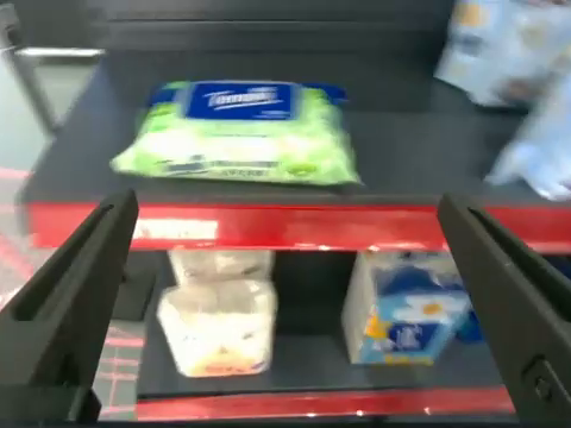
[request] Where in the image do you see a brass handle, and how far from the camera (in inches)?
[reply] can't see any brass handle
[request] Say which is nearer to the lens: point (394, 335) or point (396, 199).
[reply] point (396, 199)
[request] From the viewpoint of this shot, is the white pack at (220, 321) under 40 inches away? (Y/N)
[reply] Y
